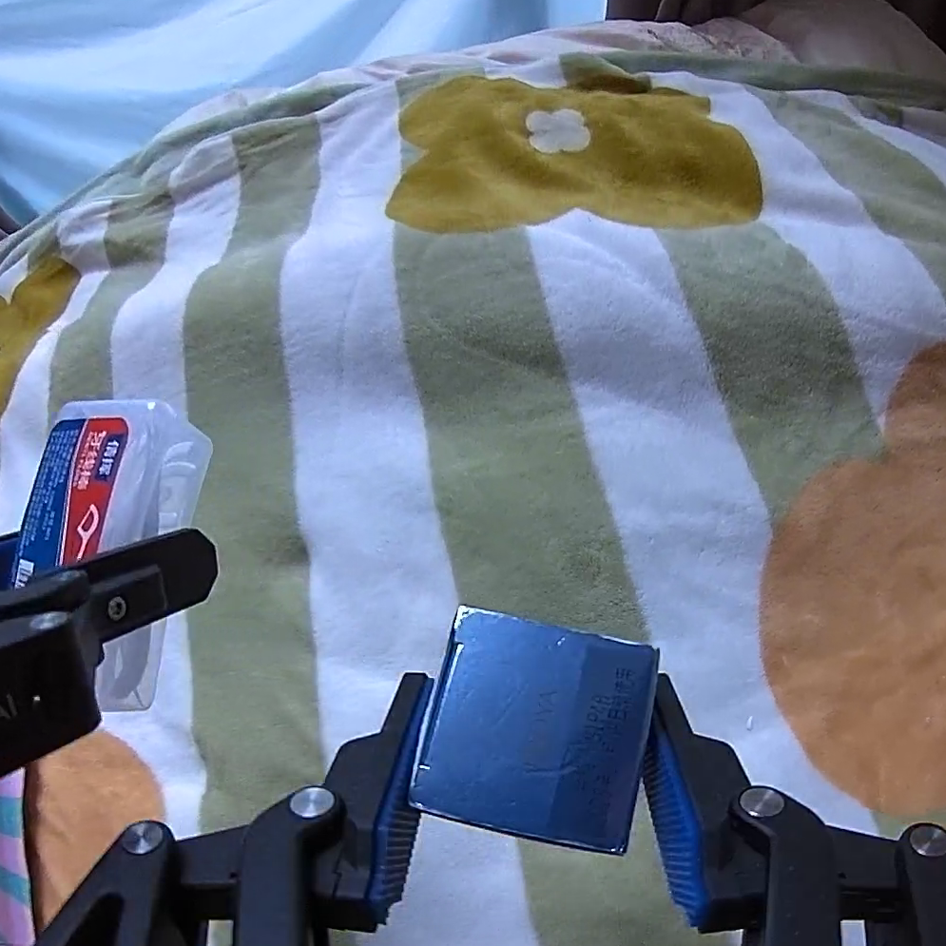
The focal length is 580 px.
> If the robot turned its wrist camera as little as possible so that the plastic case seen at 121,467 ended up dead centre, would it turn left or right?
left
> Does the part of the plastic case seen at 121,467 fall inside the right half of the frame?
no
